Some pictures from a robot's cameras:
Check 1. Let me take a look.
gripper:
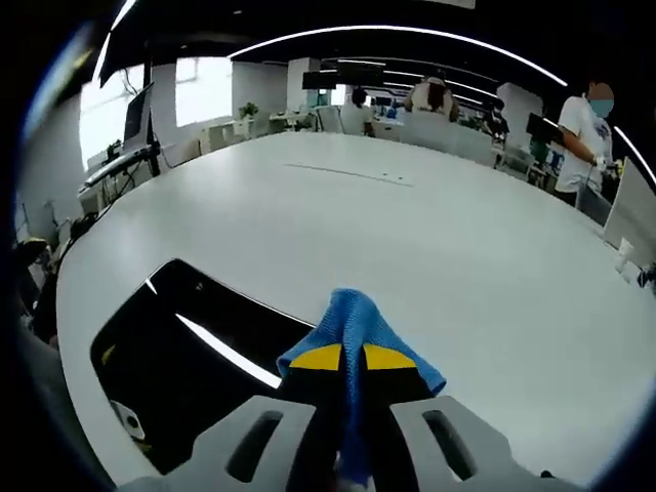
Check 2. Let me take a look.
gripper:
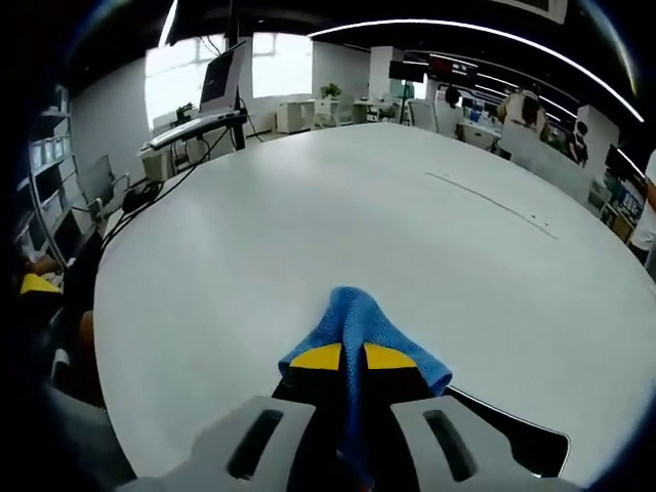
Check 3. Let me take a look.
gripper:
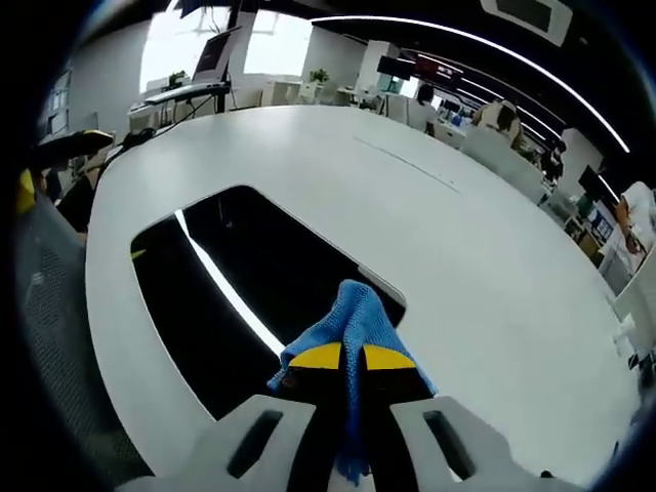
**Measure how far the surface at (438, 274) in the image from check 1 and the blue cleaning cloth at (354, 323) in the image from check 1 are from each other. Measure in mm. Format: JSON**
{"value_mm": 117}

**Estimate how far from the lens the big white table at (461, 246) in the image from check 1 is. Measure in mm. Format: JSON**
{"value_mm": 234}

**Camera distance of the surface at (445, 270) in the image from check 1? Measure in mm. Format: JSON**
{"value_mm": 199}

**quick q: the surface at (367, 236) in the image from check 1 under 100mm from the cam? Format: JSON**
{"value": false}

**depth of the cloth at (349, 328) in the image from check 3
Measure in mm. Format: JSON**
{"value_mm": 115}

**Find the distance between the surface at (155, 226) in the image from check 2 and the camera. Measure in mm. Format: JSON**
{"value_mm": 241}

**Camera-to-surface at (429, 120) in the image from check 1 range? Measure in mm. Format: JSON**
{"value_mm": 873}

